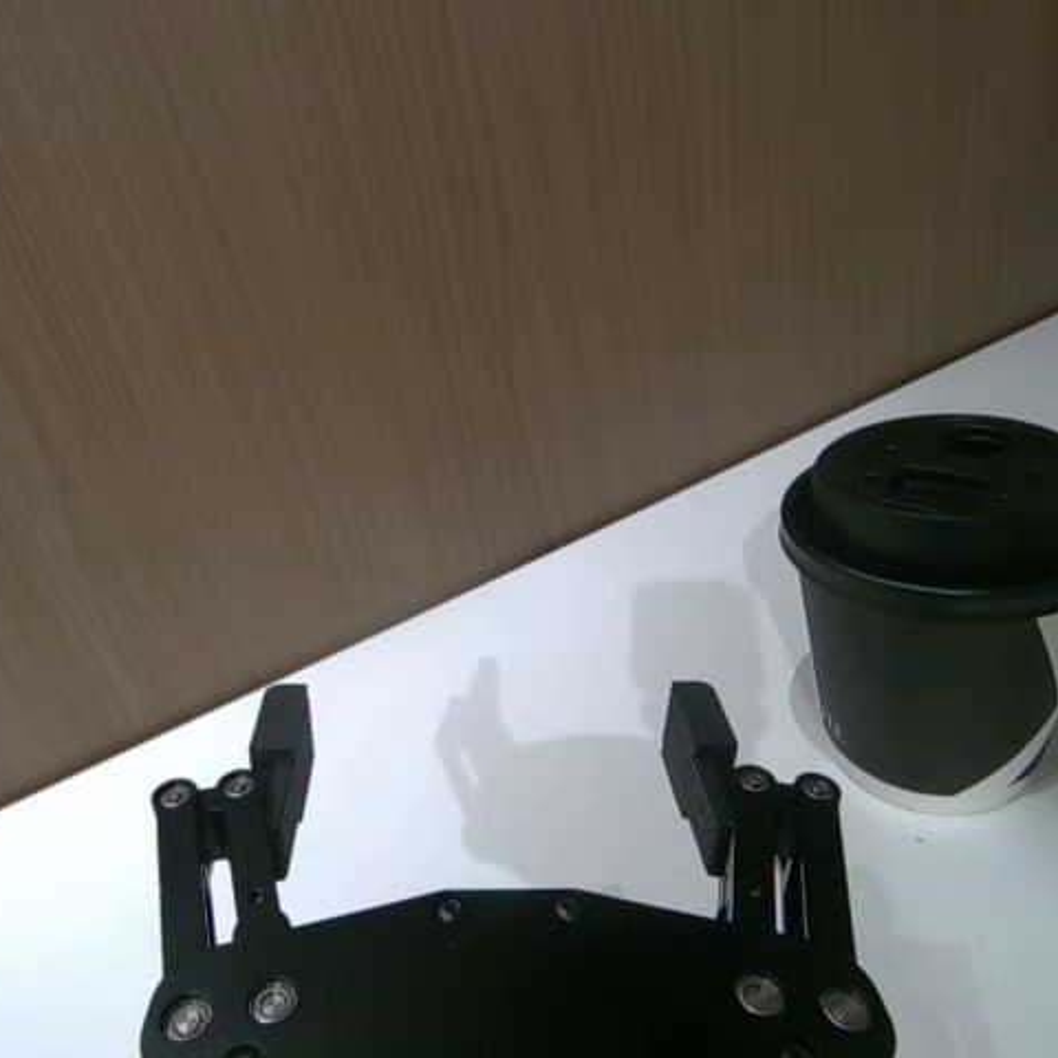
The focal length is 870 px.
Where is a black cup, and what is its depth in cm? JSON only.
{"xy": [955, 609], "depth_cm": 21.6}
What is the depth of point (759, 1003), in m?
0.107
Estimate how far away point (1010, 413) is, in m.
0.475
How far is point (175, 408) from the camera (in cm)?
34.2
